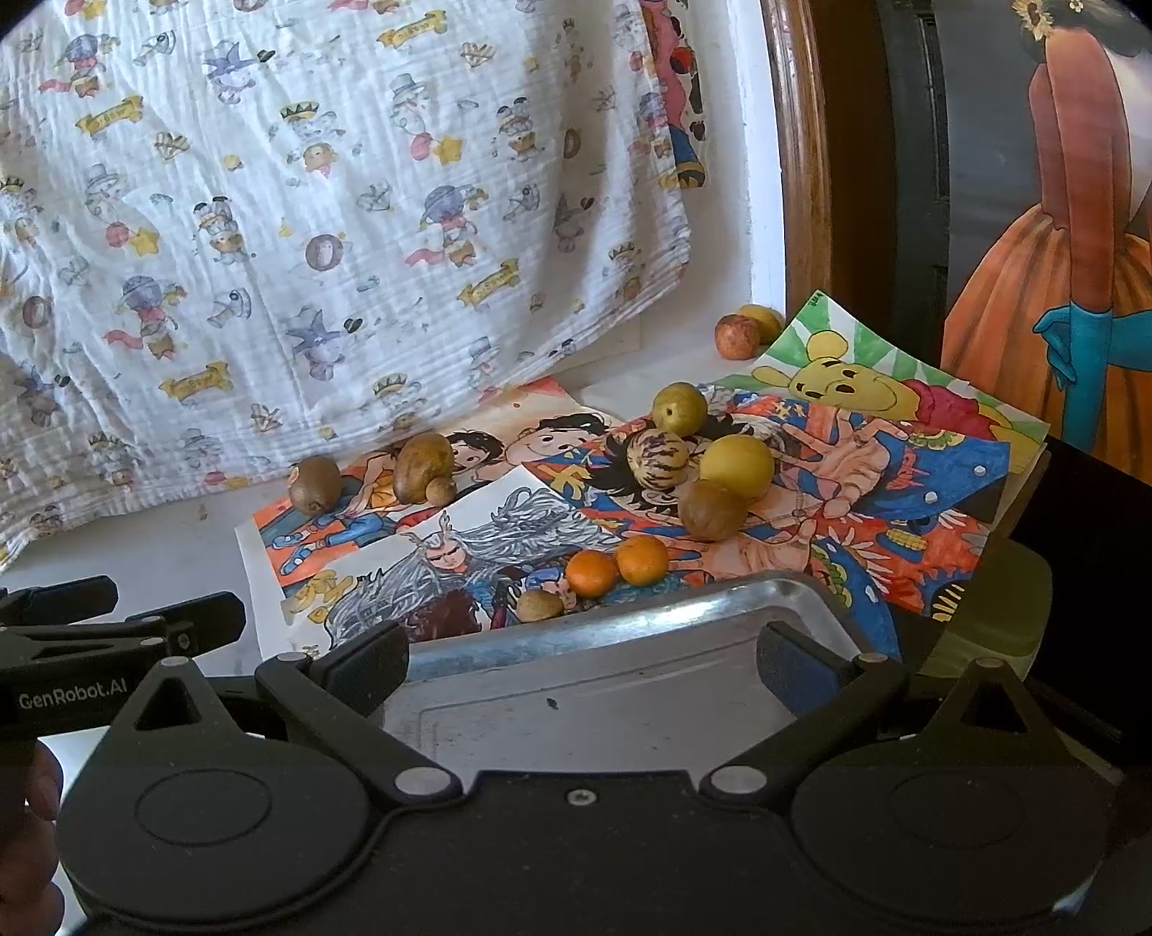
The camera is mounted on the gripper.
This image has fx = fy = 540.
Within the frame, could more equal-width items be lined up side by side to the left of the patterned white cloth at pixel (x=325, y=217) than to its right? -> no
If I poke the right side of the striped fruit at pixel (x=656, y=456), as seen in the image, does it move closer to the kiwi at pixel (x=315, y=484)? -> yes
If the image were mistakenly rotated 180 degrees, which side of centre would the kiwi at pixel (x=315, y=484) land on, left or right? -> right
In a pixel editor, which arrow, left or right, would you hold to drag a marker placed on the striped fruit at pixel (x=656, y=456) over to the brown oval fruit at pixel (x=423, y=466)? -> left
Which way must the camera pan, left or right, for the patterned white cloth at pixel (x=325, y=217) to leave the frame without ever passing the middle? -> right
